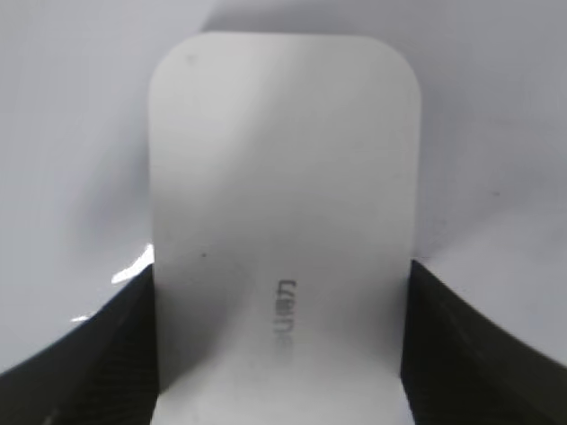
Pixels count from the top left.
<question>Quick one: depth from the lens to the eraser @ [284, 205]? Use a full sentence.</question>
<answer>Looking through the camera, the eraser @ [284, 205] is about 10 centimetres away.</answer>
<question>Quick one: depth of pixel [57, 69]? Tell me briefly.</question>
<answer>Looking through the camera, pixel [57, 69] is about 13 centimetres away.</answer>
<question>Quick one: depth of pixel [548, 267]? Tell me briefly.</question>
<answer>Looking through the camera, pixel [548, 267] is about 15 centimetres away.</answer>
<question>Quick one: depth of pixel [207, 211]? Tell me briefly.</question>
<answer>Looking through the camera, pixel [207, 211] is about 10 centimetres away.</answer>
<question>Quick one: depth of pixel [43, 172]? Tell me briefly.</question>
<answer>Looking through the camera, pixel [43, 172] is about 13 centimetres away.</answer>
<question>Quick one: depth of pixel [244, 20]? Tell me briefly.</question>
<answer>Looking through the camera, pixel [244, 20] is about 12 centimetres away.</answer>
